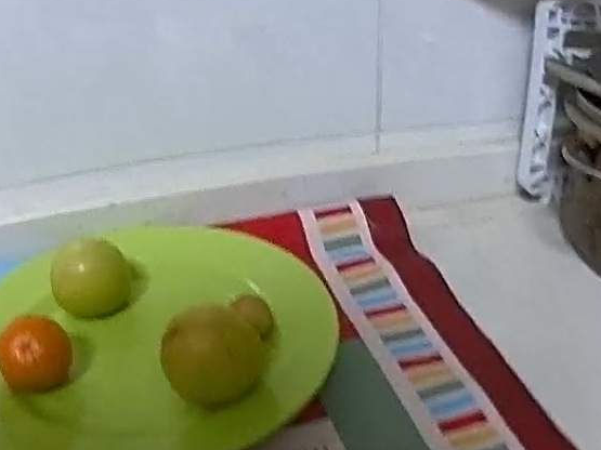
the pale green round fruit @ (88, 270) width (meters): 0.049
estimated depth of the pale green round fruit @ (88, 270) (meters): 0.383
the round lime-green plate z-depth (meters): 0.325
